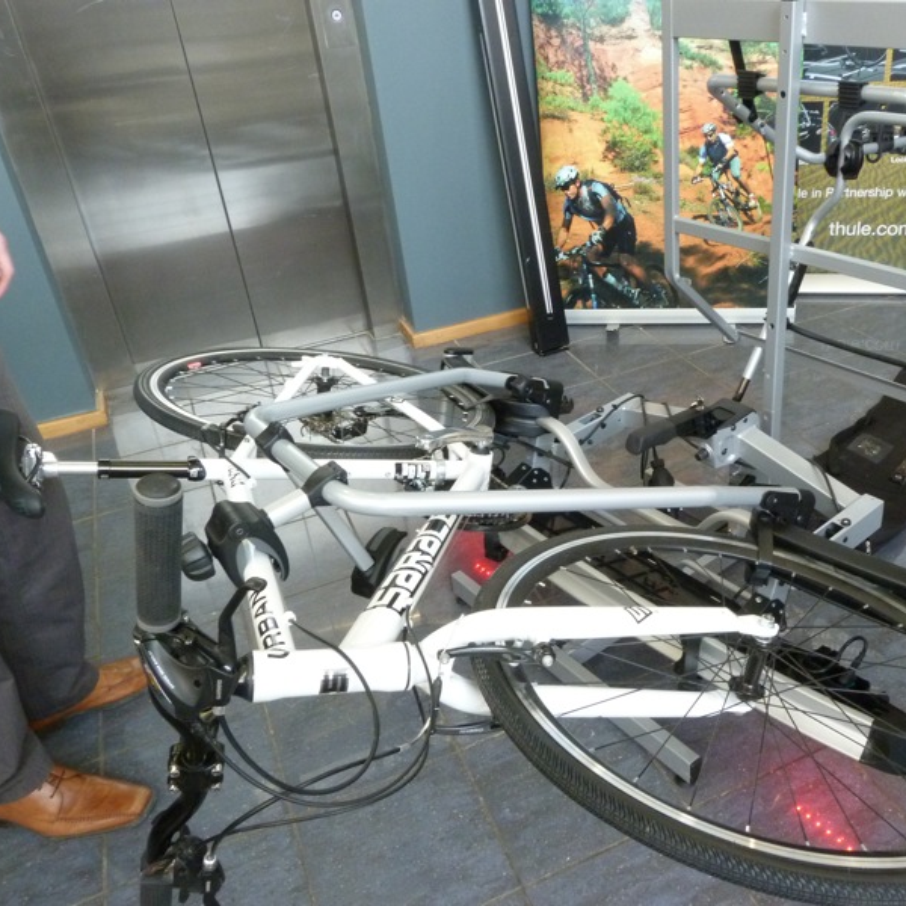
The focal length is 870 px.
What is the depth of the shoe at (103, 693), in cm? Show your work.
Opposite edges: (31, 724), (147, 678)
Real span across the view ≈ 24.5 cm
Span in the image = √((147 − 31)² + (724 − 678)²) = 125 px
Distance from the camera = focal length × real span / span in the image = 870 × 24.5 / 125 = 170.5 cm
